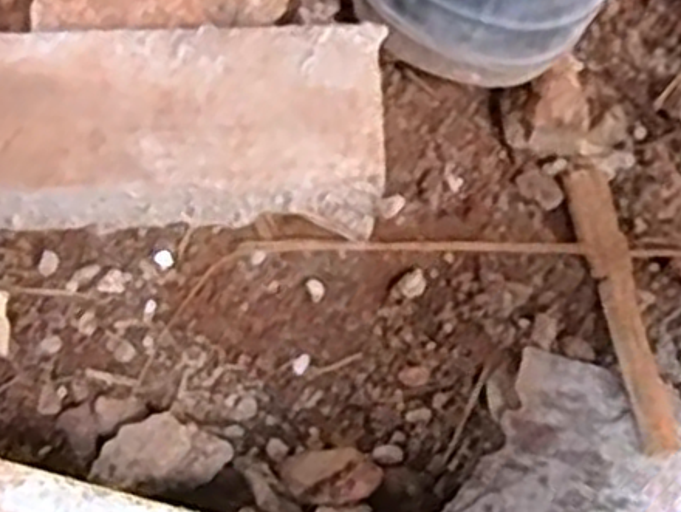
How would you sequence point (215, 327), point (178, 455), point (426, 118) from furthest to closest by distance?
point (426, 118) → point (215, 327) → point (178, 455)

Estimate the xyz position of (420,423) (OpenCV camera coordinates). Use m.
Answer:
(0.026, 0.054, 0.337)

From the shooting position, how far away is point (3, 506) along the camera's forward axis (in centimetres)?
26.7

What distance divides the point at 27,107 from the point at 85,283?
0.061 meters

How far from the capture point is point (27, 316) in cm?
33.6

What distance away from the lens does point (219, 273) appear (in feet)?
1.138

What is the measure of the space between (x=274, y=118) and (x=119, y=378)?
0.318 feet

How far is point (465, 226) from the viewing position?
364mm

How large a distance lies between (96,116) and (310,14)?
0.103 m

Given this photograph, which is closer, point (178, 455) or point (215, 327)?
point (178, 455)

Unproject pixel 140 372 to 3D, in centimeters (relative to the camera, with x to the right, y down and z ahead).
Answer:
(-6.5, 3.8, 33.1)

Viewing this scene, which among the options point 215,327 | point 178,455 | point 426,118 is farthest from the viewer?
point 426,118

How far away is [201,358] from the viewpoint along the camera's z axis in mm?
335

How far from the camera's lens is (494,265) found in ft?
1.173

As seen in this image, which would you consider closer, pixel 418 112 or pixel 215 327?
pixel 215 327

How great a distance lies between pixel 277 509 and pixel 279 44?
0.148m

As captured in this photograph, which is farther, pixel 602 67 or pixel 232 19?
pixel 602 67

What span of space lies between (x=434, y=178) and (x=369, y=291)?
4.8 cm

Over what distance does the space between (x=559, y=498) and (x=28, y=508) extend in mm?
161

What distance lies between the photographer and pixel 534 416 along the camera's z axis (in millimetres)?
336

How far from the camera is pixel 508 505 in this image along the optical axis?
0.319 metres

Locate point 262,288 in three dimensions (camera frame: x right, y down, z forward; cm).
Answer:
(-2.6, 1.1, 34.8)

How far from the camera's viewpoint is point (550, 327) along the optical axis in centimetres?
35.4
